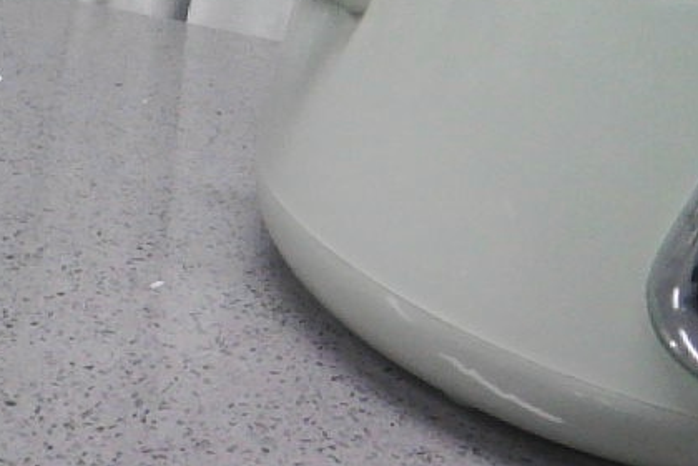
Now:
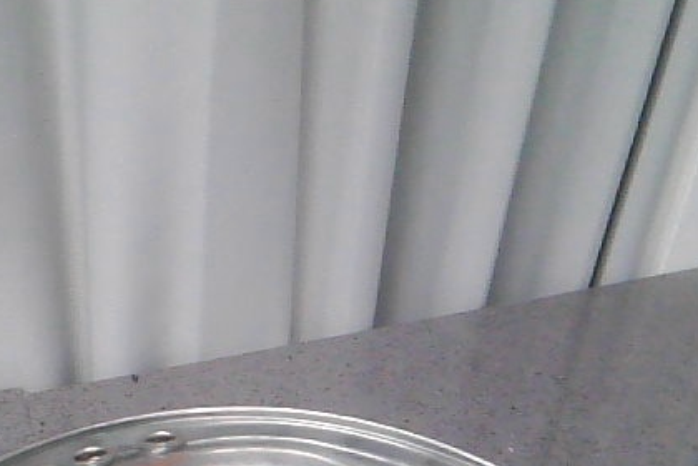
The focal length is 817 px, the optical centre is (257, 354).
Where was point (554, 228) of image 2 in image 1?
out of view
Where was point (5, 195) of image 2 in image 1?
out of view
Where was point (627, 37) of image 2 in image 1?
out of view
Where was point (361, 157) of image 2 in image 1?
out of view
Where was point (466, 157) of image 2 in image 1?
out of view
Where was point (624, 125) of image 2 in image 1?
out of view
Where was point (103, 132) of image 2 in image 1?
out of view
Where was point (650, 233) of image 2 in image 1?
out of view
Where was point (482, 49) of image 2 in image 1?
out of view
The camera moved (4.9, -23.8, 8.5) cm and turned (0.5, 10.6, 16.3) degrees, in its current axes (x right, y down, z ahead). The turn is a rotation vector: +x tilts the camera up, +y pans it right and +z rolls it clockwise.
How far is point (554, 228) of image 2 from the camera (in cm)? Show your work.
In image 1: out of view, so can't triangulate
Depth by eye ≈ 69.8 cm
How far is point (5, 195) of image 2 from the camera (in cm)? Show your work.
In image 1: out of view, so can't triangulate
Depth by eye ≈ 47.4 cm
